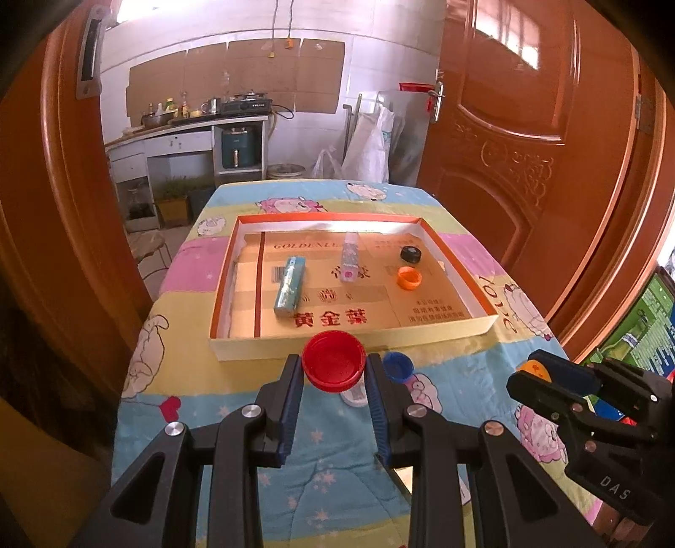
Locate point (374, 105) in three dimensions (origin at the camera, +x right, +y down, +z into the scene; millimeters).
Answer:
(319, -1543, 1678)

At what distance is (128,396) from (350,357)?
0.212 meters

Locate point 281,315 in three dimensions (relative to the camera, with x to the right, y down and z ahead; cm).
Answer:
(-5.5, 2.1, 26.0)

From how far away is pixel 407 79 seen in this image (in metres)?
1.518

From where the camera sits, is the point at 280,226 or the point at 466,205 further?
the point at 466,205

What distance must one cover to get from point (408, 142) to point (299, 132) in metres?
0.854

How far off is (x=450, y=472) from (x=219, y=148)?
1.823 m

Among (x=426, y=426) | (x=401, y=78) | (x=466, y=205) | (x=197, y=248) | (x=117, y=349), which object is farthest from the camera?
(x=401, y=78)

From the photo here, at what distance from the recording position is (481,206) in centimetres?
71.5

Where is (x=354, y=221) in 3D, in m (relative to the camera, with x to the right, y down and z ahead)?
(0.030, -0.116, 0.395)

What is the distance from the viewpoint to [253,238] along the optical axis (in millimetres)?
364

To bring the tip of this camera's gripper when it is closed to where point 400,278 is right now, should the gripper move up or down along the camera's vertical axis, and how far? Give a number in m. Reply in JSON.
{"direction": "up", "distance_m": 0.054}

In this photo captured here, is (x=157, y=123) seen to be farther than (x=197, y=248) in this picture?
Yes

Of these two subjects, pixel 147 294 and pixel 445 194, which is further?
pixel 445 194

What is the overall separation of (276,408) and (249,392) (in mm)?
136

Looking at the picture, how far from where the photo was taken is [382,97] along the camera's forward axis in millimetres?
1631

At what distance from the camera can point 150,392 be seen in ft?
0.579

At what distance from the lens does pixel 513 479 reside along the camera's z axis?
0.152 feet

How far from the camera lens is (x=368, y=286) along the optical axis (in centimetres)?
30.7

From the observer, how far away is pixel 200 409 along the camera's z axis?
0.178 m

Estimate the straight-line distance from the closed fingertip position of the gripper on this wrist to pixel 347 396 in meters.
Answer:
0.083

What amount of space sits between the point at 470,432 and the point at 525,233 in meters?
0.709

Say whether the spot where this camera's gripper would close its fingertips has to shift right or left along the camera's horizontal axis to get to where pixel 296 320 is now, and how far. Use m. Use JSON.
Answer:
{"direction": "left", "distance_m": 0.039}

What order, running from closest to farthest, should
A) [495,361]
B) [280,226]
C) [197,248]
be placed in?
[495,361] < [197,248] < [280,226]

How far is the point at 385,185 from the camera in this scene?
620mm

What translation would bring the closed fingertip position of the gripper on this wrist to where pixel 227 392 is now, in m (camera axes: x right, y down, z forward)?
(-0.091, 0.048, 0.065)

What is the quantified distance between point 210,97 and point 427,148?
1.684 metres
